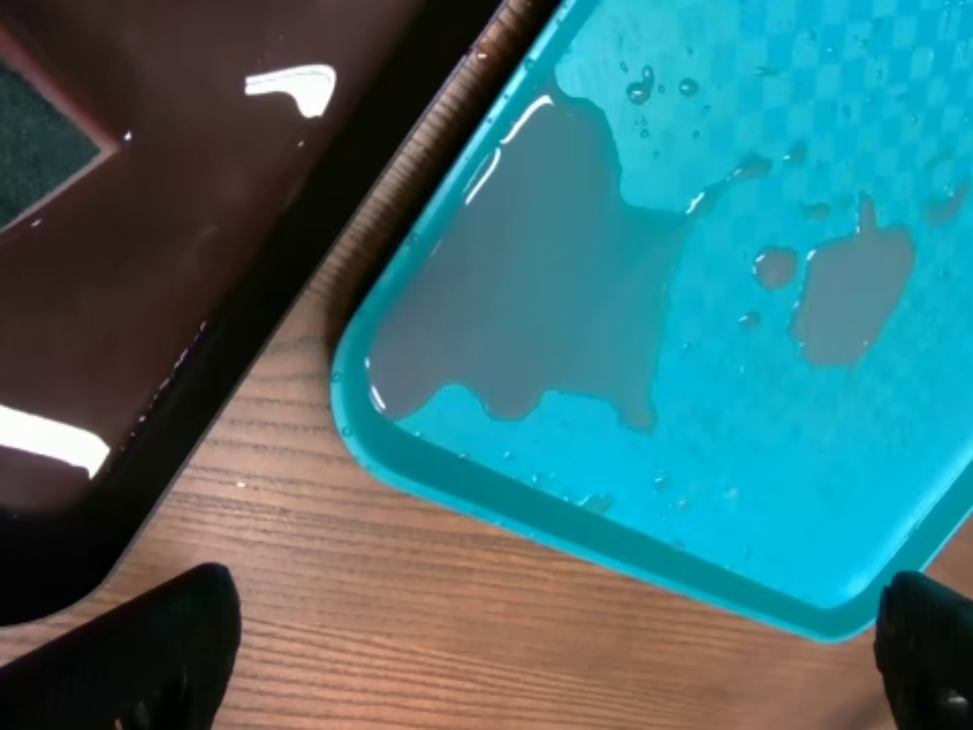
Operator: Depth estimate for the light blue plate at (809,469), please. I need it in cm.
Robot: 35.4cm.
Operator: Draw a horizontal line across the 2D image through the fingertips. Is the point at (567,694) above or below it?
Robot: Below.
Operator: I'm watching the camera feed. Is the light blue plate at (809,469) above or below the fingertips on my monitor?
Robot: Above.
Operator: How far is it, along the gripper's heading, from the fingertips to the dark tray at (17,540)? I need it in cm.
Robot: 7.7cm.
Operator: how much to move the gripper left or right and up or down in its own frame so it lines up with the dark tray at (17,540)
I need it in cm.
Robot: 15.6cm to the left and 5.6cm down.
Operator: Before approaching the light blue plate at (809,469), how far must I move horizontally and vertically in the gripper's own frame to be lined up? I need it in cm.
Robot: 13.6cm to the right and 13.3cm down.
